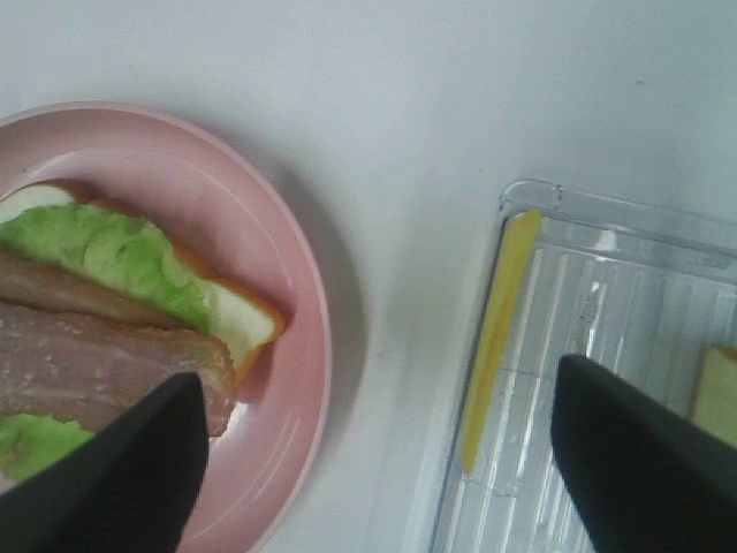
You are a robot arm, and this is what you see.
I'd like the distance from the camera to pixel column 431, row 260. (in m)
approx. 0.254 m

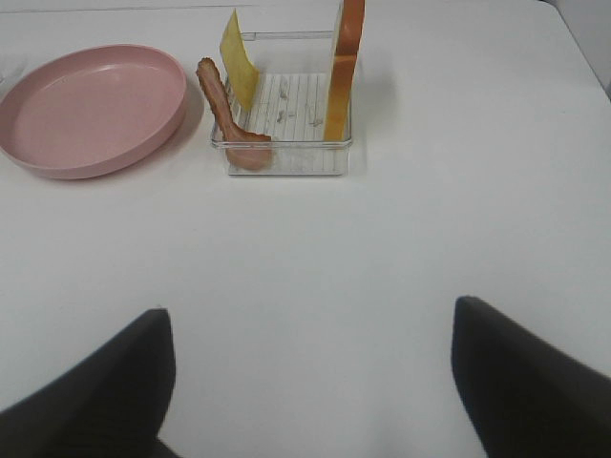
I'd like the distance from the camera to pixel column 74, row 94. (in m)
approx. 0.561 m

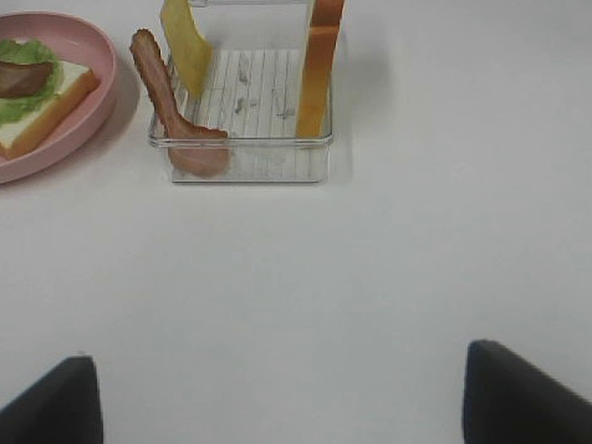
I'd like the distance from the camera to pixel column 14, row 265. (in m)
approx. 0.427 m

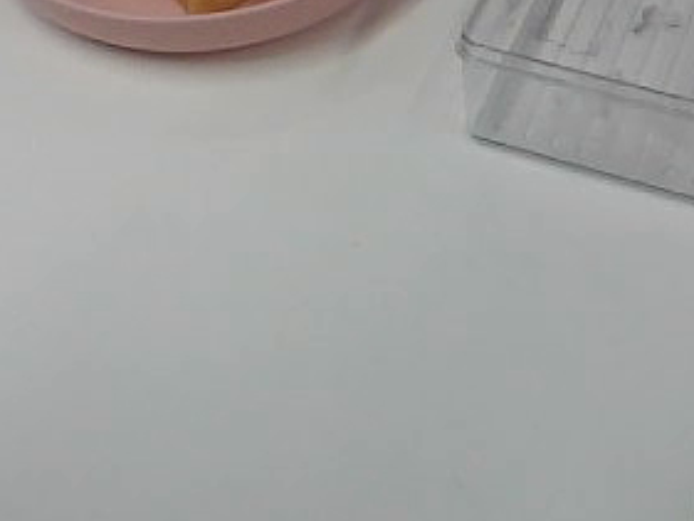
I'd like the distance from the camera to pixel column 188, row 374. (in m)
approx. 0.410 m

